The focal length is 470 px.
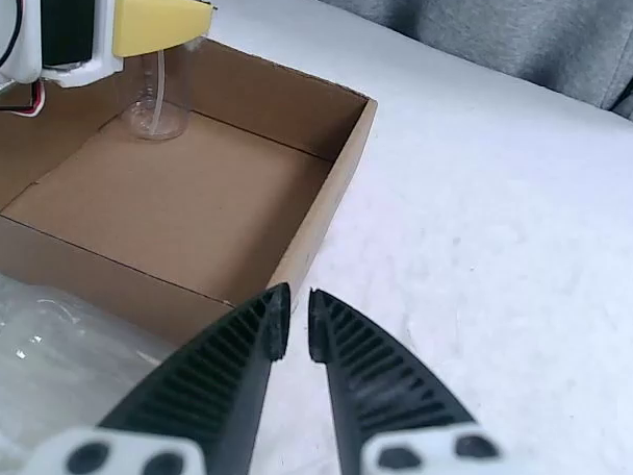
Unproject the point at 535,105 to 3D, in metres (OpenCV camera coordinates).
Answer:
(0.184, -0.111, 0.394)

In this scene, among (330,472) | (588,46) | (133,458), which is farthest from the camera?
(588,46)

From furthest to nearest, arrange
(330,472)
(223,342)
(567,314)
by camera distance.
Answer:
(567,314)
(330,472)
(223,342)

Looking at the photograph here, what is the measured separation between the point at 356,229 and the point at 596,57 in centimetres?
27.9

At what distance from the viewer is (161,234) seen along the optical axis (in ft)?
0.799

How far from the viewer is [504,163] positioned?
1.094 feet

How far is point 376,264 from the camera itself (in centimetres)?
25.4

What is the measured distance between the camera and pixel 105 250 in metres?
0.231

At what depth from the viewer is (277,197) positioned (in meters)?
0.277

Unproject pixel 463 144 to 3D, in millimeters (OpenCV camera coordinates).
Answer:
(108, -68, 342)

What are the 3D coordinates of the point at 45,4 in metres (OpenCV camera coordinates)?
(-0.101, -0.087, 0.176)

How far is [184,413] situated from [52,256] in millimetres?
110

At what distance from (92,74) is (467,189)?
225 mm

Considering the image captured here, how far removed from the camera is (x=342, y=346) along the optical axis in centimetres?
11.1

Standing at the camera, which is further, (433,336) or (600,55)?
(600,55)

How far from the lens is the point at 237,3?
43.6 centimetres

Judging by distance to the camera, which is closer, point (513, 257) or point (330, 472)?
point (330, 472)

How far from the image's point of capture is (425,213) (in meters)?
0.287

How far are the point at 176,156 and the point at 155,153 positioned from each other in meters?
0.012

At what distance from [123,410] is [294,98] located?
225 millimetres

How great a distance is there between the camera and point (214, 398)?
9.3cm

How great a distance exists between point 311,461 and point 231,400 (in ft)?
0.353

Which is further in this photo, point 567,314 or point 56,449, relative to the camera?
point 567,314
